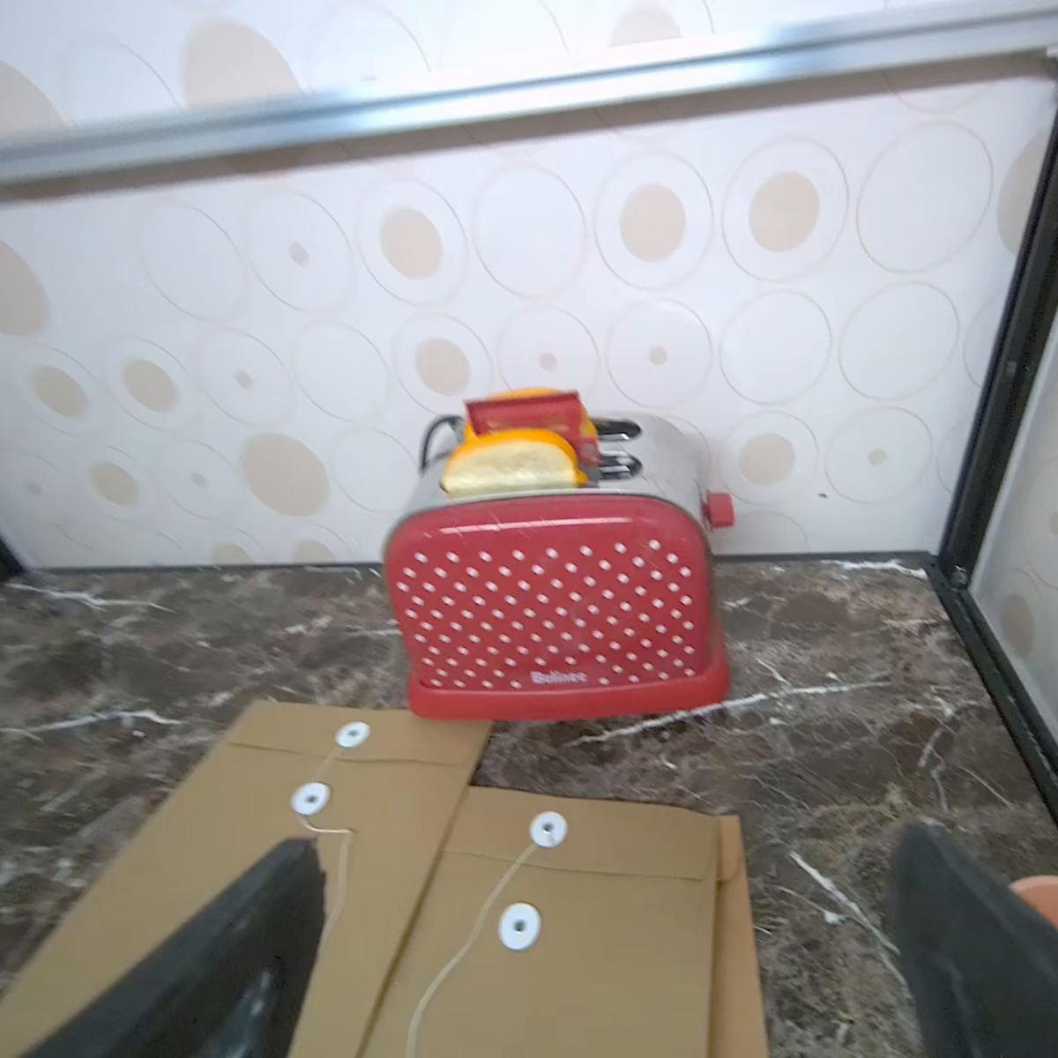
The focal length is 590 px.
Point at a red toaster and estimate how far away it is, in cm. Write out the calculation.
Position in the image: (552, 592)
Endpoints: (389, 585), (709, 559)
Span in the image = sqrt((709 - 389)^2 + (585 - 559)^2) = 321 px
Physical span: about 23.6 cm
Distance from the camera = focal length * physical span / span in the image = 590 * 23.6 / 321 = 43.4 cm
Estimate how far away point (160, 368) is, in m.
0.638
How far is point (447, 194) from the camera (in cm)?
52.3
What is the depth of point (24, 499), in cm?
74.6
